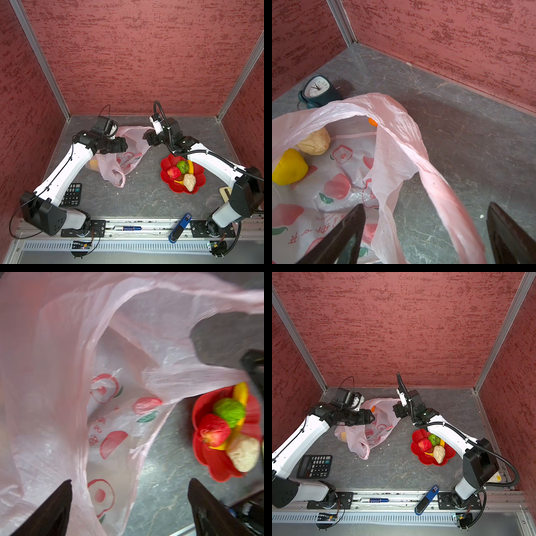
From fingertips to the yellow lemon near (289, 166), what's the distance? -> 34.9 cm
